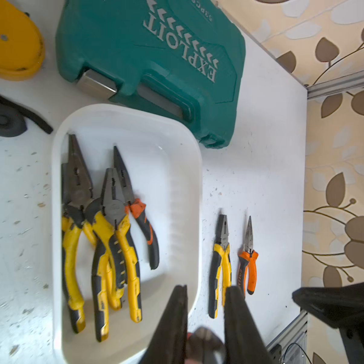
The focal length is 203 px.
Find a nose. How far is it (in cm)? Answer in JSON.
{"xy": [205, 341], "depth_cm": 6.5}
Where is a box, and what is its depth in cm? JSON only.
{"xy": [169, 189], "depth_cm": 31.4}
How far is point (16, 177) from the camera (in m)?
0.20
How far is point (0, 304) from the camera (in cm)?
19.0
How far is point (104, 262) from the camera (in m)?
0.22
